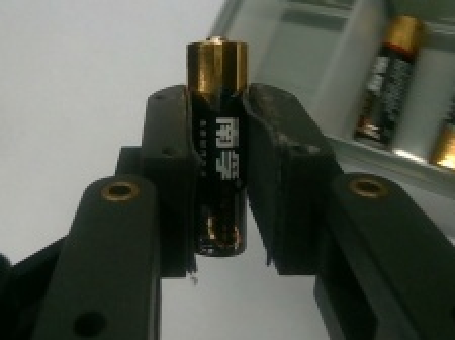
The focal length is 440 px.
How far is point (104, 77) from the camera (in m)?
0.25
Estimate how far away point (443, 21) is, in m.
0.17
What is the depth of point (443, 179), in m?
0.12
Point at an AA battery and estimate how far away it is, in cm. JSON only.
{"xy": [217, 57], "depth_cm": 10.3}
